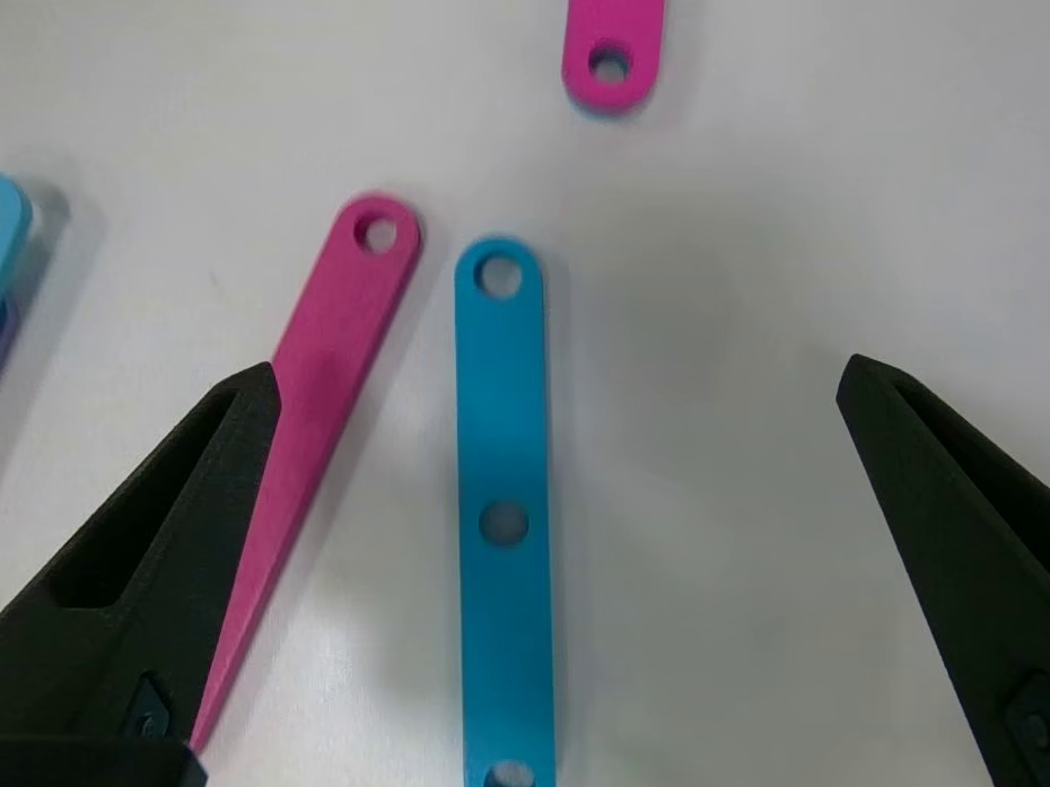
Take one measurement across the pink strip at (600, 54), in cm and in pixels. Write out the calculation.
True size: about 2.0 cm
Opposite edges: (564, 51), (659, 59)
Size in pixels = sqrt((659 - 564)^2 + (59 - 51)^2) = 95 px
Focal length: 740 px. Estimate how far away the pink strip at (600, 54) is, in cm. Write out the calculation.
Distance = focal length * true size / size in pixels = 740 * 2.0 / 95 = 15.6 cm
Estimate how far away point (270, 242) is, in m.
0.161
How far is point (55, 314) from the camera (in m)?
0.160
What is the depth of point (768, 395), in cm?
15.5
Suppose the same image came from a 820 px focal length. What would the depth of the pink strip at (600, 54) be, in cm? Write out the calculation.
Distance = focal length * true size / size in pixels = 820 * 2.0 / 95 = 17.3 cm
